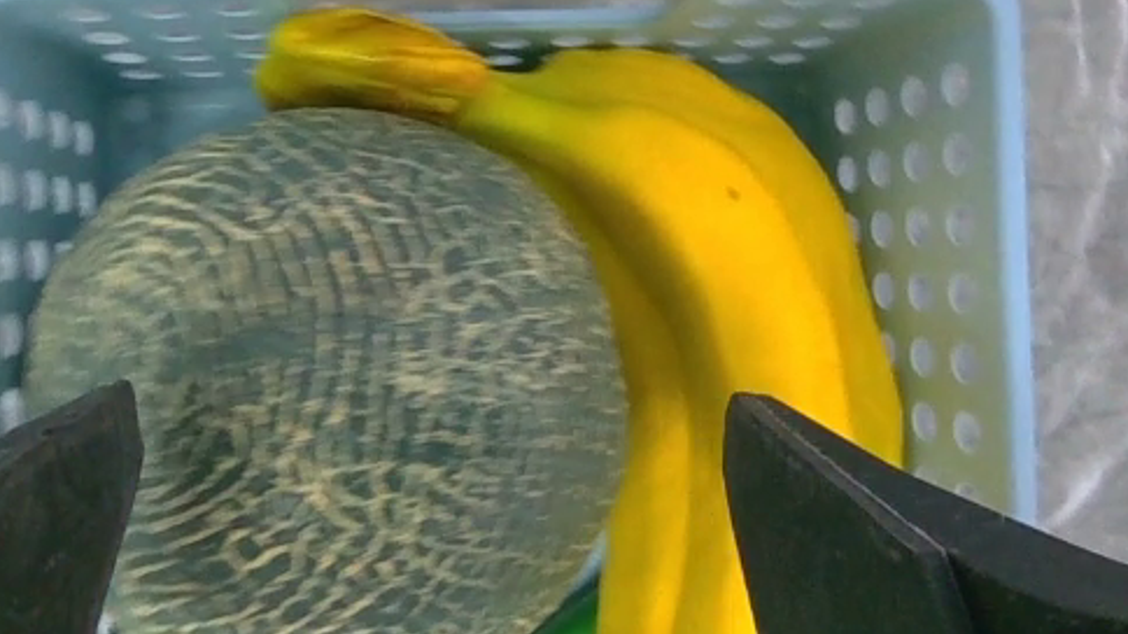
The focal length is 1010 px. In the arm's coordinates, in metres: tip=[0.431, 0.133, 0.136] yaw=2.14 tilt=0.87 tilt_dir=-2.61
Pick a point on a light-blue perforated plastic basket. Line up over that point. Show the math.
Light-blue perforated plastic basket: at (99, 31)
Where the gripper would land: (431, 406)
Offset right in the image ≈ -0.069 m
Offset up in the image ≈ 0.072 m
Image right, in the arm's axes = (cos(yaw), sin(yaw)) = (cos(2.14), sin(2.14)) = (-0.539, 0.842)
Image up, in the arm's axes = (-sin(yaw), cos(yaw)) = (-0.842, -0.539)
Move = offset right × image right + offset up × image up = -0.069 × (-0.539, 0.842) + 0.072 × (-0.842, -0.539) = (-0.023, -0.097) m
Goal = tip + move = (0.431, 0.133) + (-0.023, -0.097) = (0.408, 0.036) m
Length of the move = √((-0.023)² + (-0.097)²) = 0.100 m
Lined up before the move (within 0.02 m)? 0.100 ≥ 0.02, so no
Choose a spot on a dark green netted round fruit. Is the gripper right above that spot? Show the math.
Dark green netted round fruit: at (332, 287)
Where the gripper would land: (431, 406)
Offset right in the image ≈ -0.015 m
Offset up in the image ≈ 0.018 m
Image right, in the arm's axes = (cos(yaw), sin(yaw)) = (cos(2.14), sin(2.14)) = (-0.539, 0.842)
Image up, in the arm's axes = (-sin(yaw), cos(yaw)) = (-0.842, -0.539)
Move = offset right × image right + offset up × image up = -0.015 × (-0.539, 0.842) + 0.018 × (-0.842, -0.539) = (-0.007, -0.022) m
Goal = tip + move = (0.431, 0.133) + (-0.007, -0.022) = (0.424, 0.111) m
Length of the move = √((-0.007)² + (-0.022)²) = 0.023 m
Lined up (within 0.02 m)? 0.023 ≥ 0.02, so no
